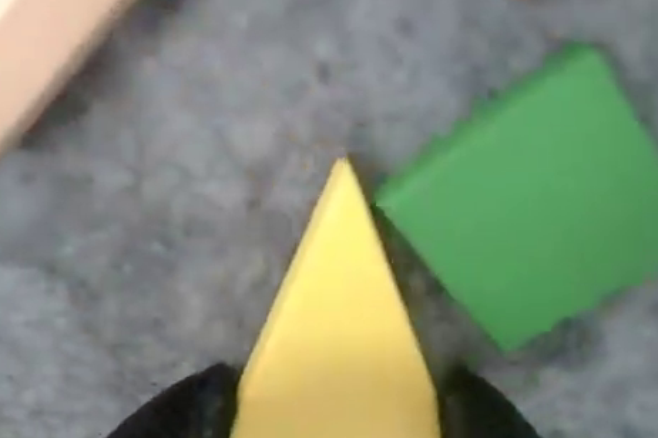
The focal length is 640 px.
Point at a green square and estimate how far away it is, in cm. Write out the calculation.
Location: (541, 201)
Endpoints: (477, 112), (603, 296)
Size in the image = sqrt((603 - 477)**2 + (296 - 112)**2) = 223 px
True size ~ 3.5 cm
Depth = focal length * true size / size in the image = 640 * 3.5 / 223 = 10.0 cm
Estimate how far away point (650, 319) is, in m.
0.11
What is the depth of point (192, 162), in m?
0.10
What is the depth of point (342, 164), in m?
0.10
